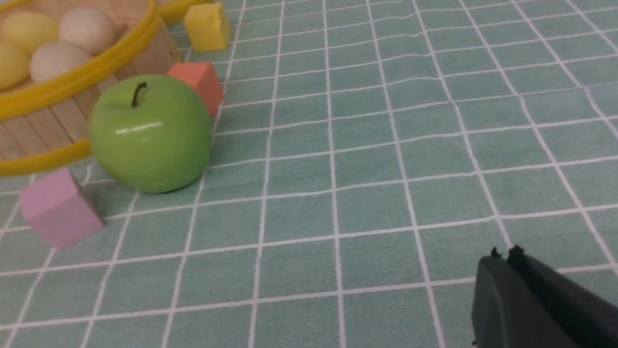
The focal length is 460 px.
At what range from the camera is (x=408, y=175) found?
0.308 meters

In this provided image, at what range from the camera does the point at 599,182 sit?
0.901 feet

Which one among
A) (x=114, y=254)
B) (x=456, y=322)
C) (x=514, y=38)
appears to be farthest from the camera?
(x=514, y=38)

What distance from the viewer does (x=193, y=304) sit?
275 millimetres

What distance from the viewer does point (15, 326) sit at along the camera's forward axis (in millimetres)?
294

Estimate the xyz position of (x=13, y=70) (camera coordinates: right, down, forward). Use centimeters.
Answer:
(-27.3, -9.5, 43.8)

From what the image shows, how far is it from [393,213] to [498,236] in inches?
2.45

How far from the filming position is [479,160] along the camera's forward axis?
1.005 ft

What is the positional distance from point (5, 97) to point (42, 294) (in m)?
0.149

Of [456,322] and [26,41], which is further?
[26,41]

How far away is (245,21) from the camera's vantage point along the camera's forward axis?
1.748 ft

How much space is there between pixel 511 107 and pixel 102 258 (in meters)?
0.309

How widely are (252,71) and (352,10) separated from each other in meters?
0.141

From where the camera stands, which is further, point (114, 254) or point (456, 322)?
point (114, 254)

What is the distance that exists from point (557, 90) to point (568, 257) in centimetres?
15.7

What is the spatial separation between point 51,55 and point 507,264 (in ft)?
1.355

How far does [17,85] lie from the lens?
0.450 m

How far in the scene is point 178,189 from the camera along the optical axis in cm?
34.9

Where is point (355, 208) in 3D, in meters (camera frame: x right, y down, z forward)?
(0.030, 0.022, 0.296)

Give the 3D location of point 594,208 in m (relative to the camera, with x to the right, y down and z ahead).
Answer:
(0.163, 0.020, 0.262)

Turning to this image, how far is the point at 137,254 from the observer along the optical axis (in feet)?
1.030

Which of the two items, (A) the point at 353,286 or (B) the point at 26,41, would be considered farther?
(B) the point at 26,41

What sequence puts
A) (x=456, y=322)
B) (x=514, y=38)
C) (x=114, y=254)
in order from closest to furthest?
(x=456, y=322)
(x=114, y=254)
(x=514, y=38)
